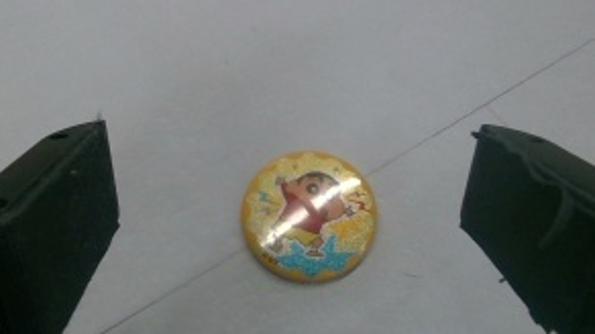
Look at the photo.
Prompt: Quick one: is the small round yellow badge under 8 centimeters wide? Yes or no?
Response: yes

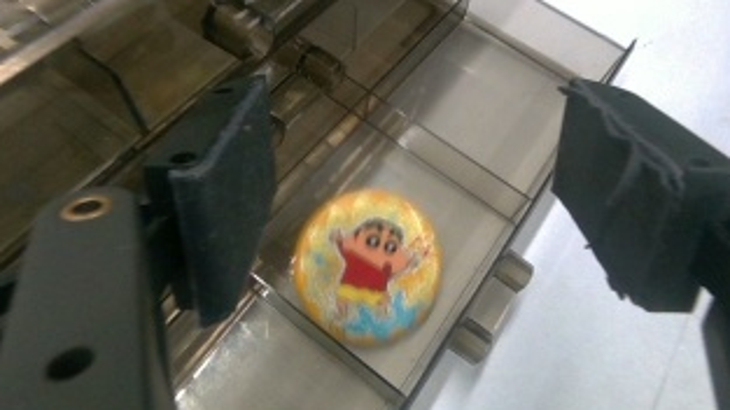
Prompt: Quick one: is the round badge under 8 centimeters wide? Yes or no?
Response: yes

